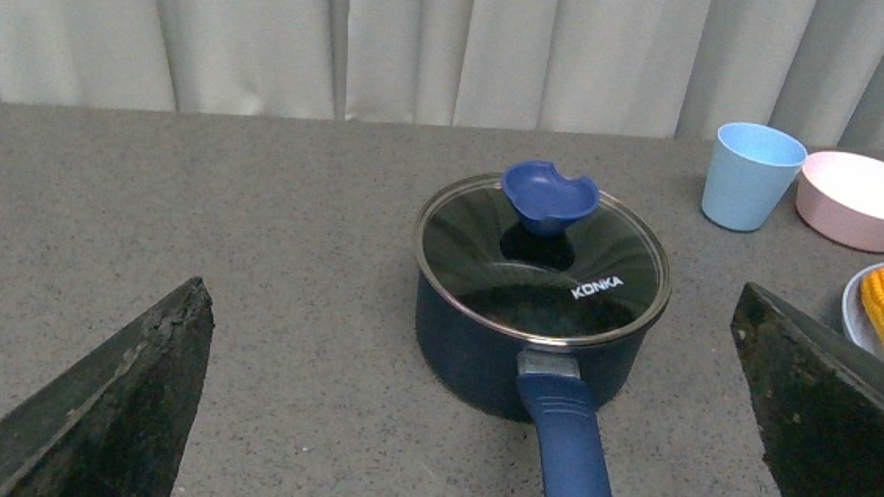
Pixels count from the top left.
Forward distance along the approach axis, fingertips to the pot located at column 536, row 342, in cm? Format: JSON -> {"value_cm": 18.1}
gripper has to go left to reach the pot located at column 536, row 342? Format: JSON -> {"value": false}
